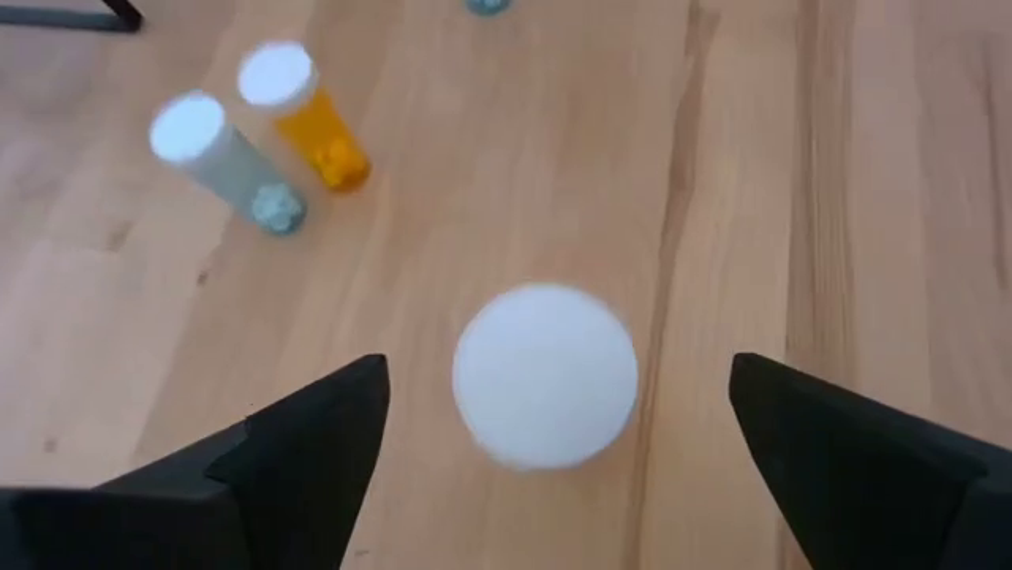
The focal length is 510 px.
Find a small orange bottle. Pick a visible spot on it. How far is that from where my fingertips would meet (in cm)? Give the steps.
Where the fingertips would meet: pixel (557, 379), depth ~ 11.0 cm
Small orange bottle: pixel (279, 76), depth ~ 17.0 cm
Ahead = object depth - fingertip depth = 17.0 - 11.0 = 6.0 cm
Right of the fingertips ~ -8.8 cm
Down from the fingertips ~ -9.0 cm
Straight-line distance = sqrt(ahead**2 + right**2 + down**2) = sqrt(6.0**2 + (-8.8)**2 + (-9.0)**2) = 13.9 cm
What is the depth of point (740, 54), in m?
0.22
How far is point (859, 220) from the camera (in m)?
0.19
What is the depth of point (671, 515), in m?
0.17
